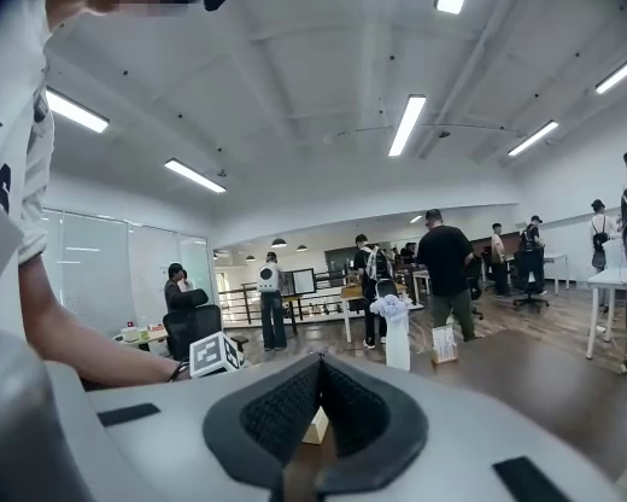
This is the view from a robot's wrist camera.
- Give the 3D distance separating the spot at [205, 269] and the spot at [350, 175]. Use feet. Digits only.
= 13.3
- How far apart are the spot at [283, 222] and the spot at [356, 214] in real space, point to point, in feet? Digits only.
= 5.3
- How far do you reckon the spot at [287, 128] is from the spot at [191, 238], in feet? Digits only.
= 10.1
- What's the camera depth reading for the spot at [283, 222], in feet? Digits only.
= 13.4
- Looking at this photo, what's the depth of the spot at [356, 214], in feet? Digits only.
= 12.5
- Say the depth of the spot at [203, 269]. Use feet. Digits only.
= 13.2
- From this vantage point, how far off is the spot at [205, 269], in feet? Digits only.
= 13.6
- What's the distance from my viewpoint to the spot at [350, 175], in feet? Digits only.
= 12.8
